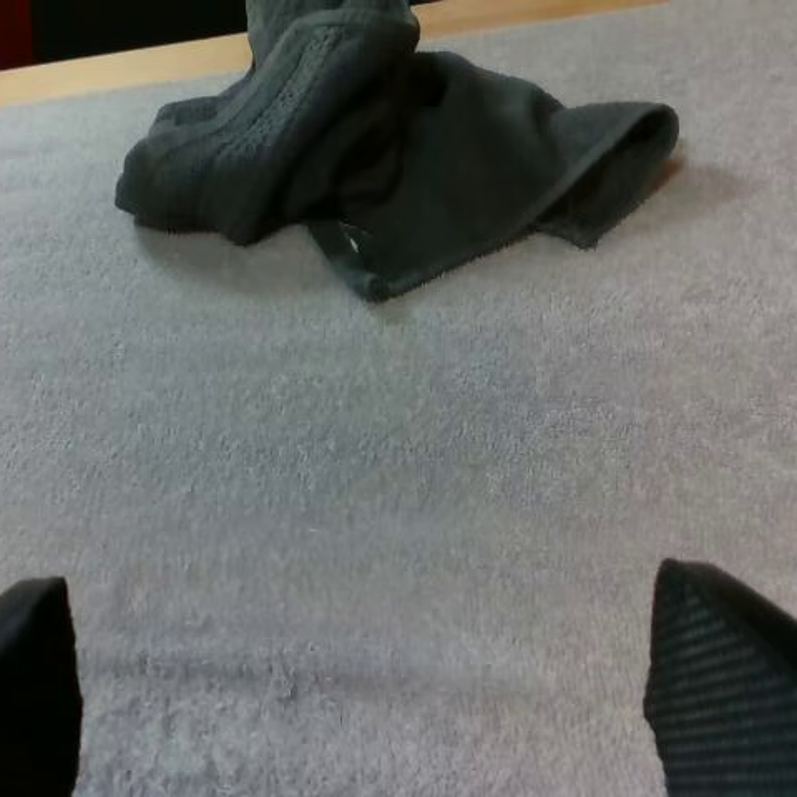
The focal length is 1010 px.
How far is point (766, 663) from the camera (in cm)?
8.7
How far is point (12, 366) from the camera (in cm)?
57.9
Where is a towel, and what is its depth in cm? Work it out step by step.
Location: (417, 161)
Edges: (355, 287), (432, 54)
Apparent size = sqrt((432 - 355)^2 + (287 - 54)^2) = 245 px
Real size ≈ 14.0 cm
Distance from the camera = focal length * real size / apparent size = 1010 * 14.0 / 245 = 57.7 cm
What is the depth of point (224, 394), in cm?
51.5
